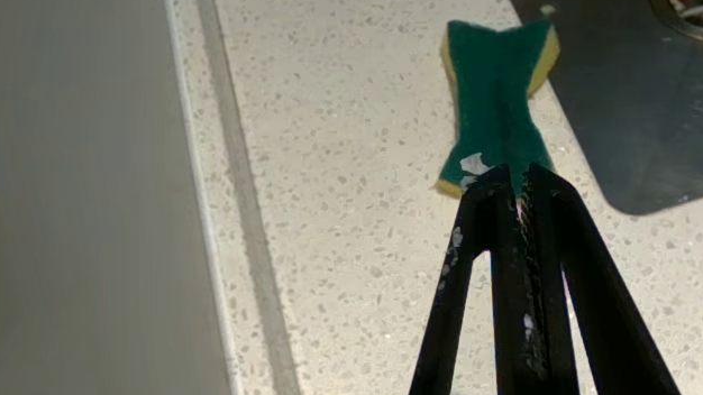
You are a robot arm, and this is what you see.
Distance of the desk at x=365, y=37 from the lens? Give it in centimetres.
39.2
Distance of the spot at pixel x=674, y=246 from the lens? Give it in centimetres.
30.6
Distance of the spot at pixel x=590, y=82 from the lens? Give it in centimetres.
61.8
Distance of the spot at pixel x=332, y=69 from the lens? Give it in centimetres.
38.6
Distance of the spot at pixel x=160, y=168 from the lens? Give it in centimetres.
27.3
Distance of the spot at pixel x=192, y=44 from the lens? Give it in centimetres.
35.2
